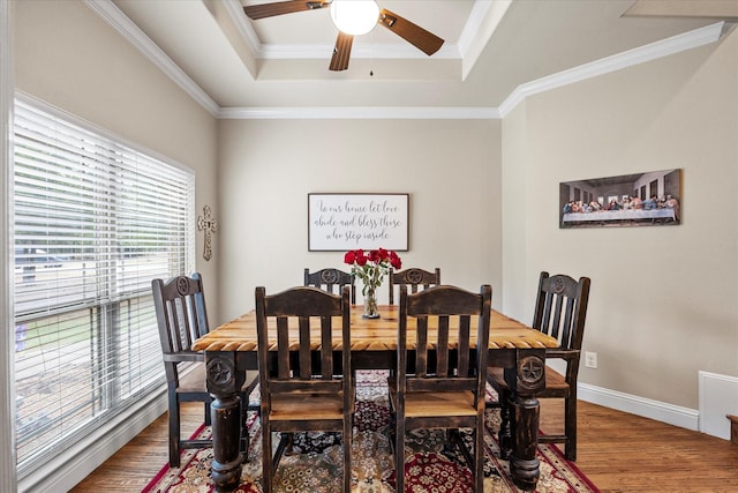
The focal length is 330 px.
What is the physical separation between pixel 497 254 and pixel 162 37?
3.48 metres

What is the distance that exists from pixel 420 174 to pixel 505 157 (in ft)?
3.02

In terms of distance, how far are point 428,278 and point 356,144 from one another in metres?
1.72

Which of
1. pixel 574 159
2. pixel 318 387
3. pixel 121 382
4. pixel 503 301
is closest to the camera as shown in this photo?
pixel 318 387

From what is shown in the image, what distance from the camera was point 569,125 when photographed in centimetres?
287

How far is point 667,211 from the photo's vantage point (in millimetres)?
2400

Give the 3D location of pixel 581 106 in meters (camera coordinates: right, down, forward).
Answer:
(1.80, -1.18, 2.80)

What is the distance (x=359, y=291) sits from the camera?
353 centimetres

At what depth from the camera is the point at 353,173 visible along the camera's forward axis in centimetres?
360

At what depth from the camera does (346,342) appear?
1506 mm

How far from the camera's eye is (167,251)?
2775 millimetres

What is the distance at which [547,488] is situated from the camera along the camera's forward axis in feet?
5.78

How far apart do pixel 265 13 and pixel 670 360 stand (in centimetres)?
351

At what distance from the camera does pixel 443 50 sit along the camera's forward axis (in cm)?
292

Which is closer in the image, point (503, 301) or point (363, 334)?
point (363, 334)

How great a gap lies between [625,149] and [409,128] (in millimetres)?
1923

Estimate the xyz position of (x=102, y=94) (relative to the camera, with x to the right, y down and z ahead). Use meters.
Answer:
(-1.60, -0.91, 1.99)

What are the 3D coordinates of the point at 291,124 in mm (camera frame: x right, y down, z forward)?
(-836, -1313, 3566)

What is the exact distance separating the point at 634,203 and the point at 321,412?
2.71m

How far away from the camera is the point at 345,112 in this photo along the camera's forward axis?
355 centimetres

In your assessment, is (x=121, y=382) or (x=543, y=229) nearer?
(x=121, y=382)

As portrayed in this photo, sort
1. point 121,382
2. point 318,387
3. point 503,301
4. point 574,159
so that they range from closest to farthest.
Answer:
point 318,387
point 121,382
point 574,159
point 503,301

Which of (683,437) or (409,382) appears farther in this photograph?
(683,437)
